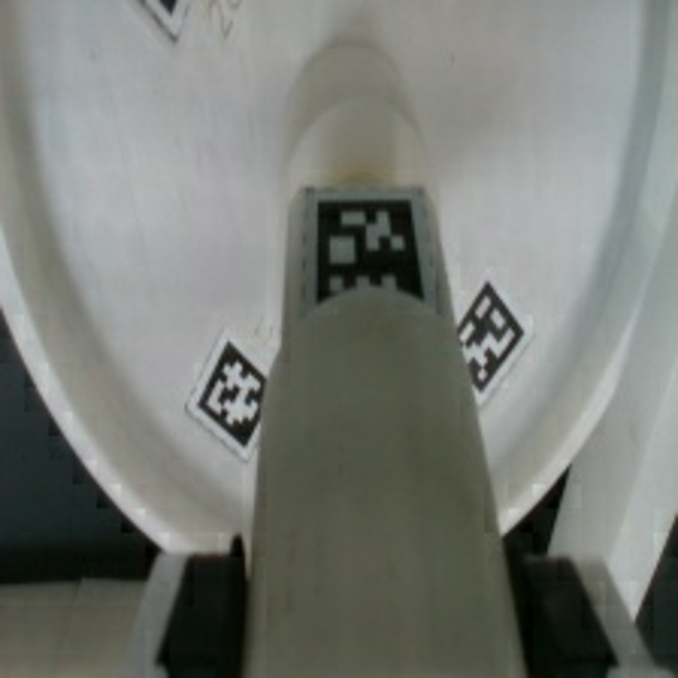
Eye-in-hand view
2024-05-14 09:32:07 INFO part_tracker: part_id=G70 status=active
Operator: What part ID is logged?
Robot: The logged part ID is G70.
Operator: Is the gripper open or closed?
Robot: The gripper is partly open, with its fingers on either side of a thick piece.
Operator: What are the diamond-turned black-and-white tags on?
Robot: They are on the round white piece with a raised rim.
Operator: What distance is pixel <134, 198> from the camera at? A rough figure will do. Reply in plain English.
Robot: In this image, the depth of pixel <134, 198> is roughly 6 inches.
Operator: What's the distance to pixel <31, 582> from the camera position? A rough figure will do. Reply in plain English.
Robot: Relative to the camera, pixel <31, 582> sits at a depth of 8 inches.
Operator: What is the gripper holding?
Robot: It is holding a pale, rounded post-like piece between its fingers.
Operator: Estimate how far from the lens the tagged disc located at <152, 273> is. A rough figure will do. Reply in plain English.
Robot: The estimated depth of the tagged disc located at <152, 273> from the camera is 6 inches.
